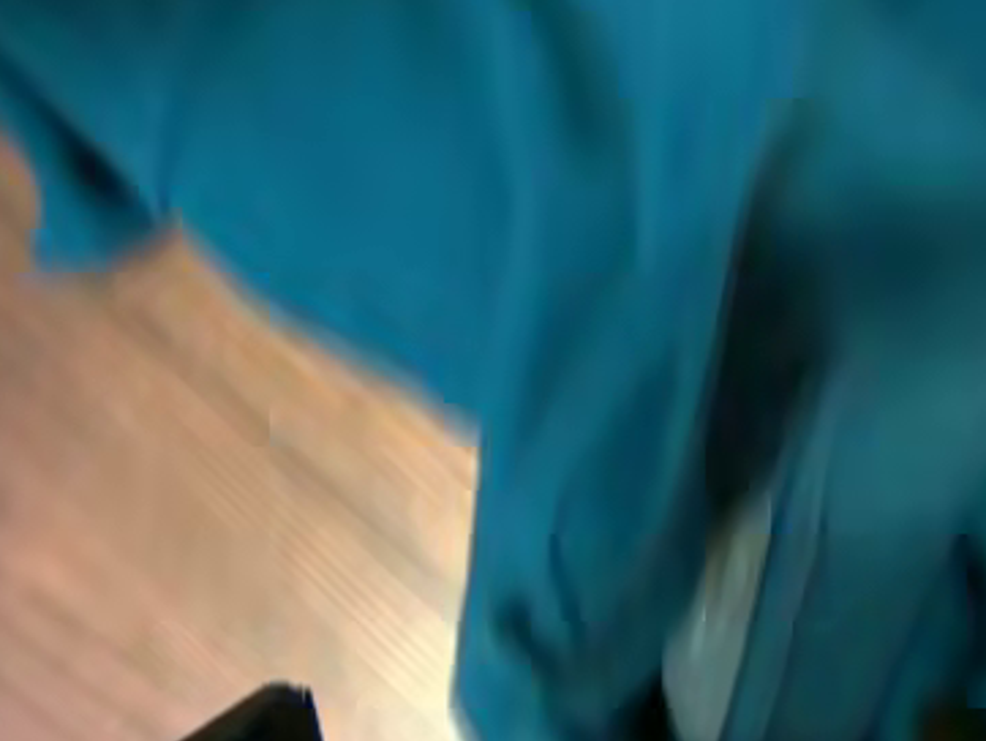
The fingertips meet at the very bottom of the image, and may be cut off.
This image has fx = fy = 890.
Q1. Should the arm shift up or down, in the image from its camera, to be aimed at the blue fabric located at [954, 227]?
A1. Up, in the camera frame.

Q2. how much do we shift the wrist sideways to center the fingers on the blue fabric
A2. It comes to 2.6 in right.

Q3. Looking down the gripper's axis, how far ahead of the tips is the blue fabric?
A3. Approx. 3.8 in.

